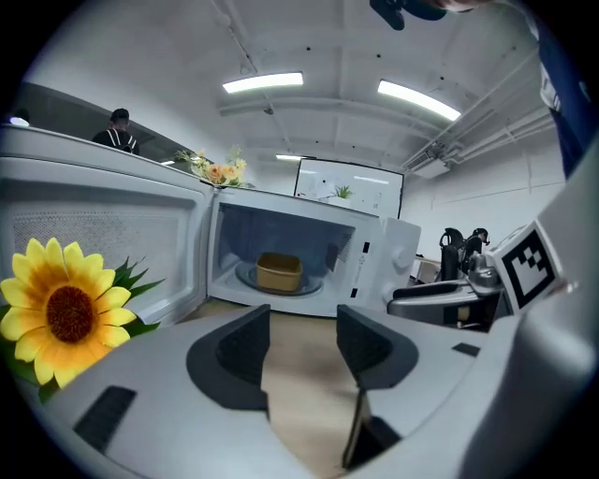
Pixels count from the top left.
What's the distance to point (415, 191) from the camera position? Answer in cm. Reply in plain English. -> The scene depth at point (415, 191) is 380.9 cm.
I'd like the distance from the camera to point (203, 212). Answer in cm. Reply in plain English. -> The depth of point (203, 212) is 21.9 cm.
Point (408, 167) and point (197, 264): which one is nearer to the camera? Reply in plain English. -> Between point (408, 167) and point (197, 264), the one that comes first in depth is point (197, 264).
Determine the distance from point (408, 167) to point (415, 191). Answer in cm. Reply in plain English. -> Point (408, 167) and point (415, 191) are 87.2 cm apart.
